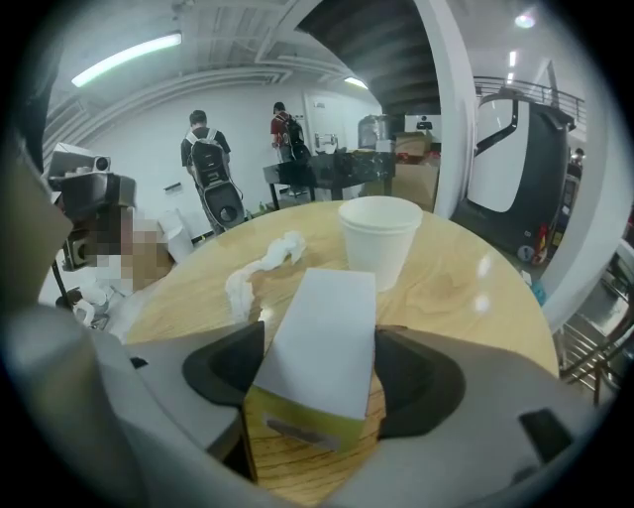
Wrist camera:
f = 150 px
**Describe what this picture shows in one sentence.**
A fisheye view from a gripper shows its jaws around a small box on a round wooden table, with a white cup and a crumpled white tissue nearby and two people wearing backpacks in the background.

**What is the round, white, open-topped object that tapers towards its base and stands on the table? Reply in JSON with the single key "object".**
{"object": "cup"}

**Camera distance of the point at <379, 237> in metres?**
Somewhere near 0.11 meters.

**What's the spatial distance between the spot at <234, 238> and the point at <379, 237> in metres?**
Around 0.31 meters.

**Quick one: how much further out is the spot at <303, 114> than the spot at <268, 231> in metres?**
2.13 meters.

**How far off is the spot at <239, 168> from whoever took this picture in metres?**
The camera is 2.25 meters from the spot at <239, 168>.

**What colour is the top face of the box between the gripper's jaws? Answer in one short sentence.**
The top face of the box is white.

